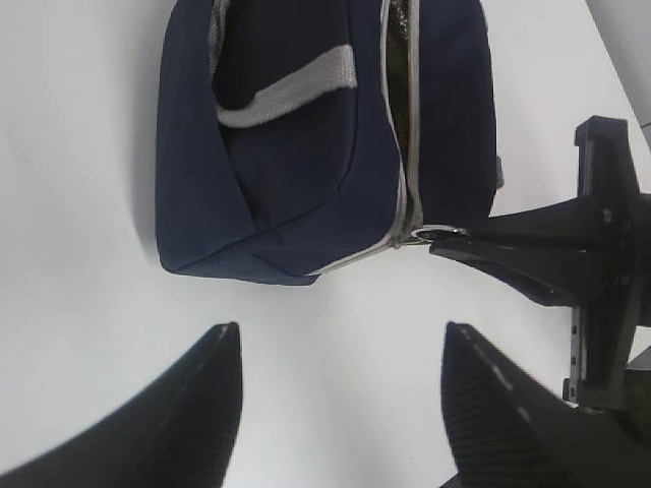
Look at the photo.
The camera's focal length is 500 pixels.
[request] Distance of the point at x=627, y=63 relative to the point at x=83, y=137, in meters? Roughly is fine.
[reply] I get 0.73 m.
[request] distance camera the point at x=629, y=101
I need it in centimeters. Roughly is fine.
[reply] The camera is 75 cm from the point at x=629, y=101.
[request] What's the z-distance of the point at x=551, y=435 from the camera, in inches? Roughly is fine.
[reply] It's 3 in away.
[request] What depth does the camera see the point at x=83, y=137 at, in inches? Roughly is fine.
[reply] 16 in.
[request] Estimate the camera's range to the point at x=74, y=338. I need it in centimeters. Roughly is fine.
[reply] 37 cm.
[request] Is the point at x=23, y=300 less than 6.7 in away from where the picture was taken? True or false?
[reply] False
